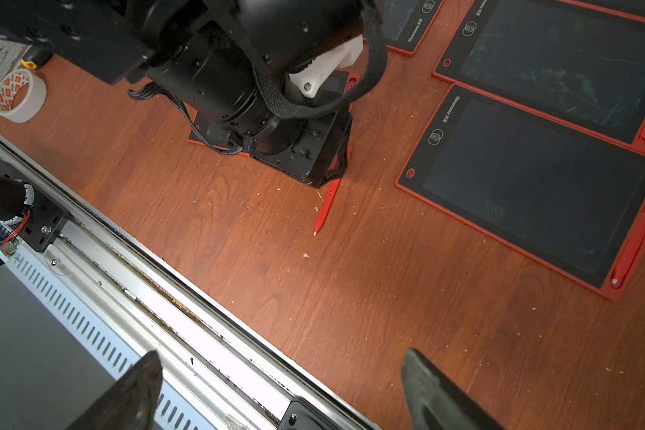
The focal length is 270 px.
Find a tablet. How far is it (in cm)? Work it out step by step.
Location: (562, 194)
Edge pixels: (506, 243), (567, 127)
Size in the image = √((567 − 506)² + (243 − 127)²) = 131 px
Real size ≈ 14.0 cm
Depth = focal length × real size / size in the image = 270 × 14.0 / 131 = 28.9 cm
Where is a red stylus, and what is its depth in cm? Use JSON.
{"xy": [318, 226], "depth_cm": 32.0}
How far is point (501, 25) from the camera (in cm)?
32.7
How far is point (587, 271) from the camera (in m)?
0.26
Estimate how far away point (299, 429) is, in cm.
28.0
